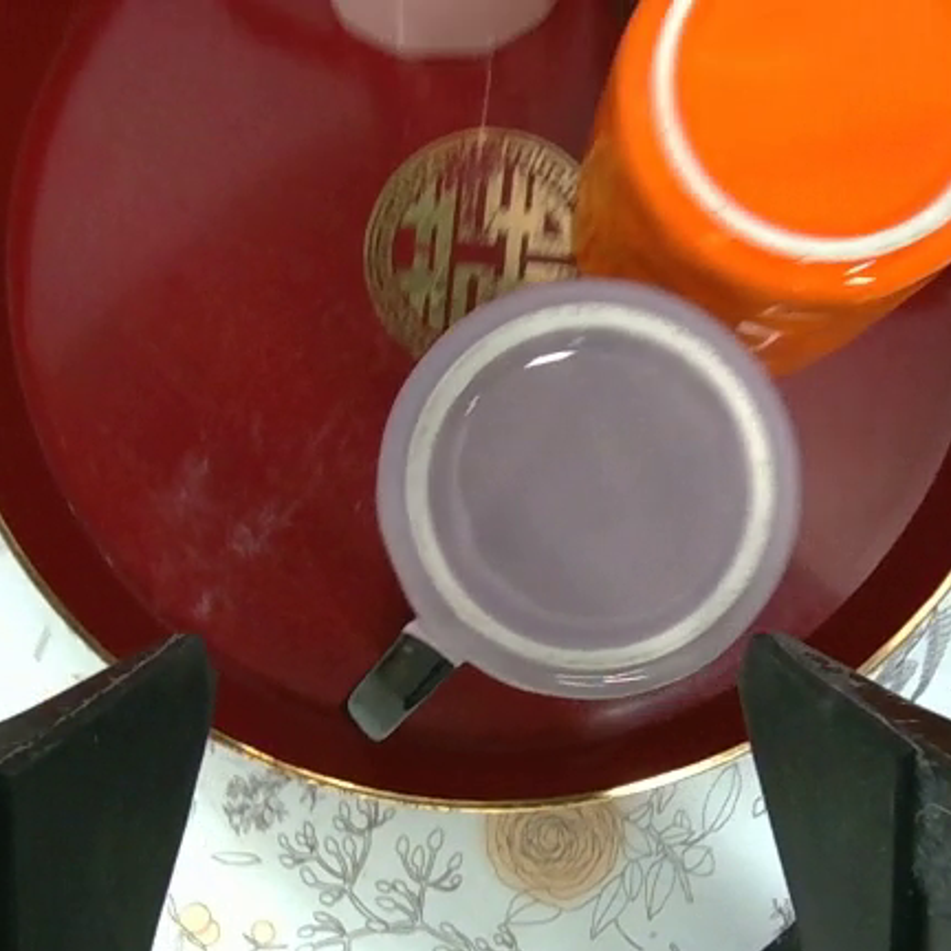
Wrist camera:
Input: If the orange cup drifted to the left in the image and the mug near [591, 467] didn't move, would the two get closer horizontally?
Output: yes
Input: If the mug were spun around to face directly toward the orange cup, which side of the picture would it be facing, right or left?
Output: right
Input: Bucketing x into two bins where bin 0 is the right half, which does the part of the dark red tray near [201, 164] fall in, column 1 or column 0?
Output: column 1
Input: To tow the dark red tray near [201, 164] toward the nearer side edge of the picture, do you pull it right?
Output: no
